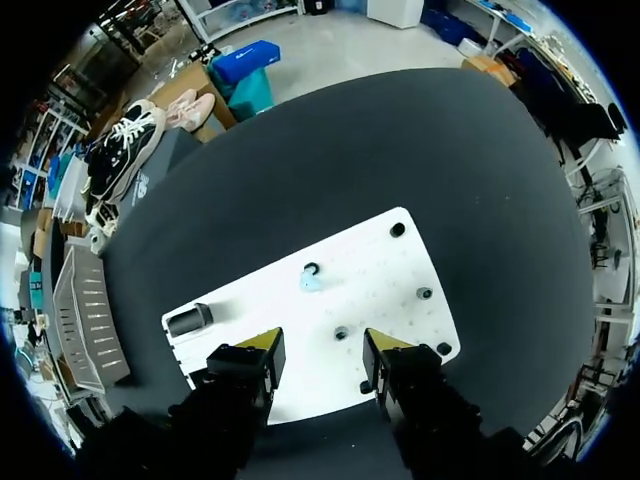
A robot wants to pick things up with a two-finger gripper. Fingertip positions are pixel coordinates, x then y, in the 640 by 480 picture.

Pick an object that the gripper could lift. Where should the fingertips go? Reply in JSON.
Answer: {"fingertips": [[292, 281], [333, 271]]}

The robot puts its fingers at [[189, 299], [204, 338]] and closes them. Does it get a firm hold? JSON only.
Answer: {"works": true}

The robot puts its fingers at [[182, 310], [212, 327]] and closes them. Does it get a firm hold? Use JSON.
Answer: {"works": false, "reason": "finger_hits_object"}

